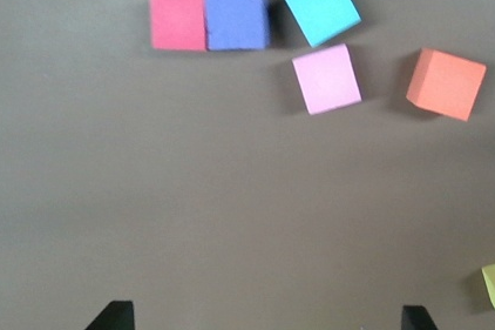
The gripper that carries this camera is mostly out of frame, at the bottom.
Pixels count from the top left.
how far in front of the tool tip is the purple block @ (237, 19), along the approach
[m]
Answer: That'd be 0.334 metres.
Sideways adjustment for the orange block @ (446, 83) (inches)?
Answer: Close to 6.8 inches right.
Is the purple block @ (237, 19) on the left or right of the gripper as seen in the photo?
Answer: Pretty sure it's left.
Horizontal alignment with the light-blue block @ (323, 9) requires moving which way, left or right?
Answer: Looks like right.
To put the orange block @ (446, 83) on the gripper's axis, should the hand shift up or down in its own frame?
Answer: Move the gripper up.
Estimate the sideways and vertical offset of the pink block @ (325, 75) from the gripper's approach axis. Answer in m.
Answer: Shift 0.041 metres right and 0.120 metres up.
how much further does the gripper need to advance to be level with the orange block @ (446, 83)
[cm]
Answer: The orange block @ (446, 83): 33.9 centimetres.
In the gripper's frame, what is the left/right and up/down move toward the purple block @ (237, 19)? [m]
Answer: Shift 0.053 metres left and 0.179 metres up.
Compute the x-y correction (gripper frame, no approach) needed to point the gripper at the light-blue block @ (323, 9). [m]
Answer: You'd move 0.037 metres right and 0.187 metres up.
